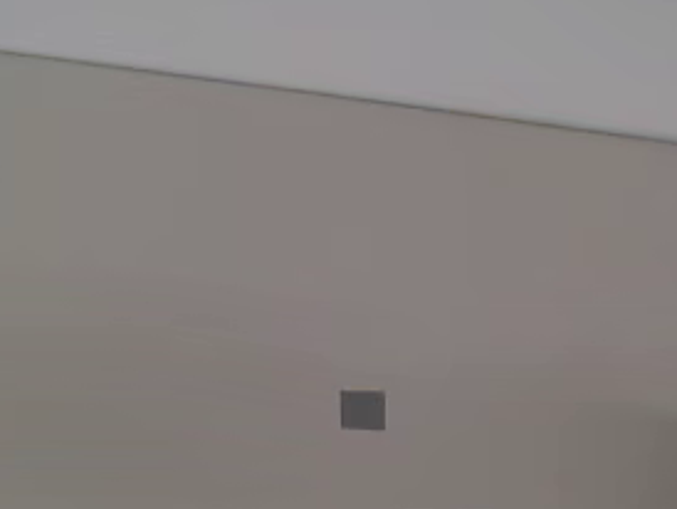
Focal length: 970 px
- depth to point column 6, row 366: 48.3 cm
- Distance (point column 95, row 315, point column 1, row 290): 5.1 cm
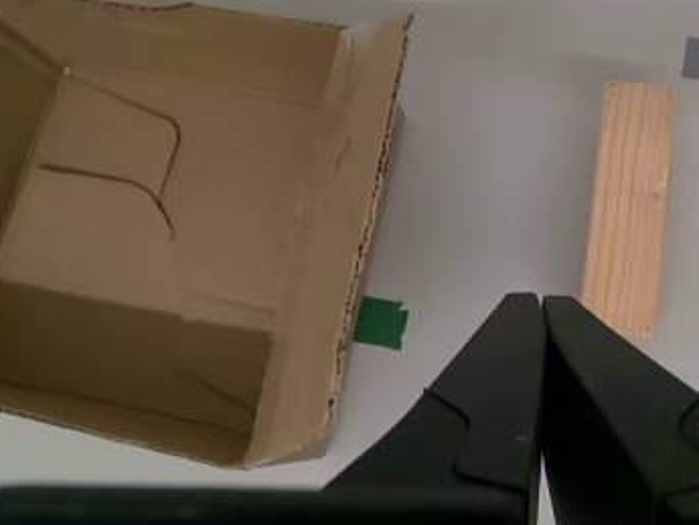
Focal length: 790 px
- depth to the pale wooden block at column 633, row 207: 35.8 cm
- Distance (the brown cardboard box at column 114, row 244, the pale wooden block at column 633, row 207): 29.8 cm
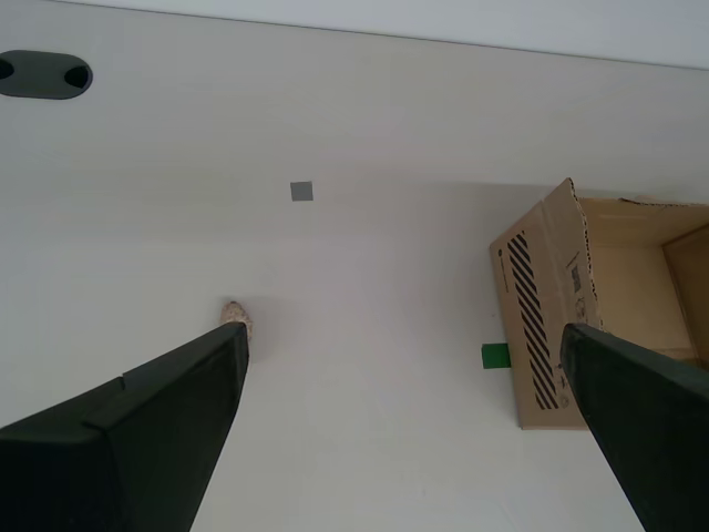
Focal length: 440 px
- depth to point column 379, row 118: 52.3 cm
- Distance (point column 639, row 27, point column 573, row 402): 54.0 cm
